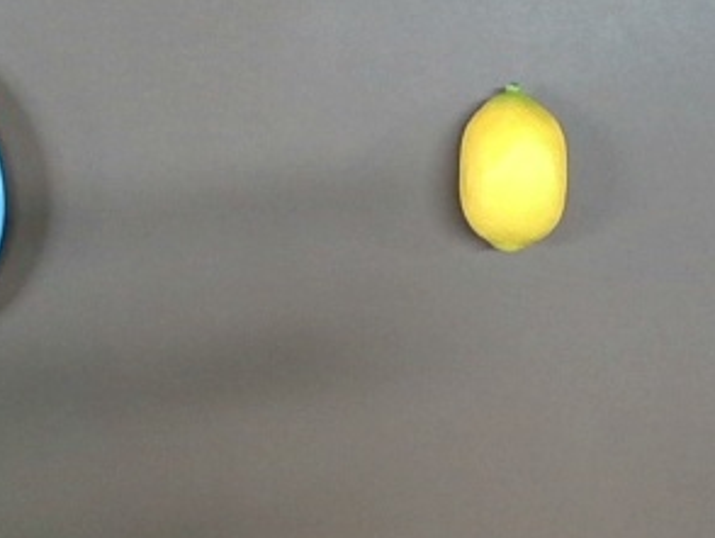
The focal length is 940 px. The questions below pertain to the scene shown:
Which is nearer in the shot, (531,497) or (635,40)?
(635,40)

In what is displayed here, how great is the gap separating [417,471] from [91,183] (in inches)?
10.49

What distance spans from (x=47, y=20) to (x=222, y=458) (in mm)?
285

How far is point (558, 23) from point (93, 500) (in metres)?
0.414

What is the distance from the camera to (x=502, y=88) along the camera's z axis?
543 mm

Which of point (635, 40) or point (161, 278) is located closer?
point (635, 40)

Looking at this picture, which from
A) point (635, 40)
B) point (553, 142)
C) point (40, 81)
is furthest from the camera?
point (40, 81)

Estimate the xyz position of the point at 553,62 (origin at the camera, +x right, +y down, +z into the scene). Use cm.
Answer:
(11.4, -12.0, 53.7)

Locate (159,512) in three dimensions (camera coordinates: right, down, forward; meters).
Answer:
(-0.126, 0.156, 0.615)

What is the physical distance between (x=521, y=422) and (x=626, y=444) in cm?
6.7

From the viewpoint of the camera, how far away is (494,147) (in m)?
0.492

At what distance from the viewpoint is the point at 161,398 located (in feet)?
1.966

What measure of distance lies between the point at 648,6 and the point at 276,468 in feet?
1.180

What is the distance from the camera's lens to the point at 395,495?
0.598 meters

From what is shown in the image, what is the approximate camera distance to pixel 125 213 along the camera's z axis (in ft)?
1.895

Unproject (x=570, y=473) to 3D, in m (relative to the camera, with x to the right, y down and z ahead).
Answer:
(0.134, 0.128, 0.586)

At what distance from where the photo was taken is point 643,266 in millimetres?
556

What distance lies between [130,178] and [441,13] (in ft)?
0.687

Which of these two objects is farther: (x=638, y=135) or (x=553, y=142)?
(x=638, y=135)

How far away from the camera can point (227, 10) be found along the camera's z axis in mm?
548

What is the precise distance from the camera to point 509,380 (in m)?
0.577

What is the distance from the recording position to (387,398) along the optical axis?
1.924ft

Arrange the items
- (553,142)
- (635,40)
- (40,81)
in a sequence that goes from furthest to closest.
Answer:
(40,81), (635,40), (553,142)
